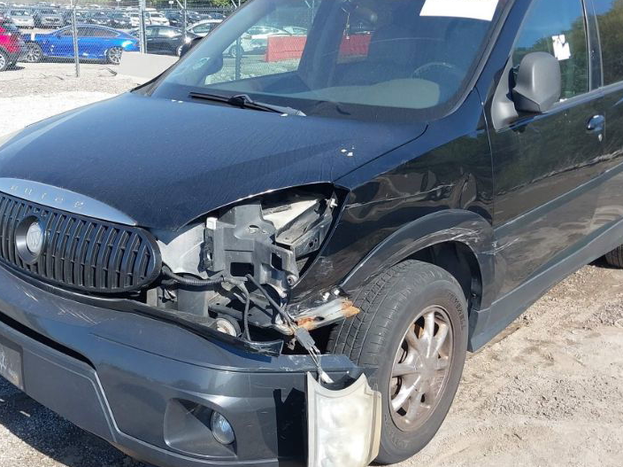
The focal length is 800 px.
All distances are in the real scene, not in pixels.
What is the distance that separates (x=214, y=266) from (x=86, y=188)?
63 cm

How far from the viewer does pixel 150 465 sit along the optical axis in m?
2.85

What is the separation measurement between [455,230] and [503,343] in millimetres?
1686

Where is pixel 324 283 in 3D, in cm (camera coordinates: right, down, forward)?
(4, 18, 282)

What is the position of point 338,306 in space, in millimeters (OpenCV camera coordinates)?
(96, 259, 2845)

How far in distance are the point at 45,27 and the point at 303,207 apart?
30.8 meters

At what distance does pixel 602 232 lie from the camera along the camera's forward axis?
500 cm

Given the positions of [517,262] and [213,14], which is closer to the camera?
[517,262]

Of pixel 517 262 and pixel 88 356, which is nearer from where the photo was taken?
pixel 88 356

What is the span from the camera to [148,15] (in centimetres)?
3017

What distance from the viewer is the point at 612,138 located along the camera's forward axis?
15.3 ft

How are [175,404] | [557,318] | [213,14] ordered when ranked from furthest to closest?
[213,14] → [557,318] → [175,404]

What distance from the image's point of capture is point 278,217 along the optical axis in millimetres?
2918

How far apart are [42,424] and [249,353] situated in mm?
1618

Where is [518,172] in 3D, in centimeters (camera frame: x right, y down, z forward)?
(96, -28, 376)

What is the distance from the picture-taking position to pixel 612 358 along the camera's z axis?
4.66 m

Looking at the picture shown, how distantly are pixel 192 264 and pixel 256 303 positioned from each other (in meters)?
0.28

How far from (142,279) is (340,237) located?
706 mm

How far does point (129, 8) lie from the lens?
29796mm

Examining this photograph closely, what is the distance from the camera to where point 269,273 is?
274 centimetres

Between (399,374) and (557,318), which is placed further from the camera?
(557,318)

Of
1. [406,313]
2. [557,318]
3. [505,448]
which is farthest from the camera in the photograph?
[557,318]

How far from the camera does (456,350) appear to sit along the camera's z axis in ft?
11.5
